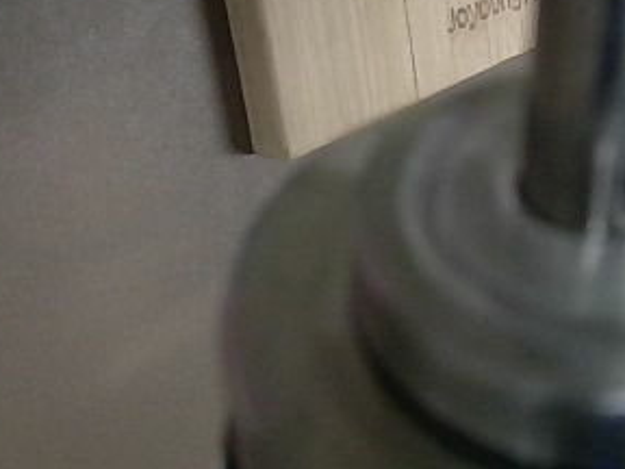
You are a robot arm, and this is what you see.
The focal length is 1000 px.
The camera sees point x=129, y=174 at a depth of 29.3 cm.
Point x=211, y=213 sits 31.6 cm from the camera.
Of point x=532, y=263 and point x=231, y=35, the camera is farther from point x=231, y=35.
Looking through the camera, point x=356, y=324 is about 12.6 cm away.
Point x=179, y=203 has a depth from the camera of 30.7 cm.
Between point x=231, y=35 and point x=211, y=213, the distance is 5.5 cm.
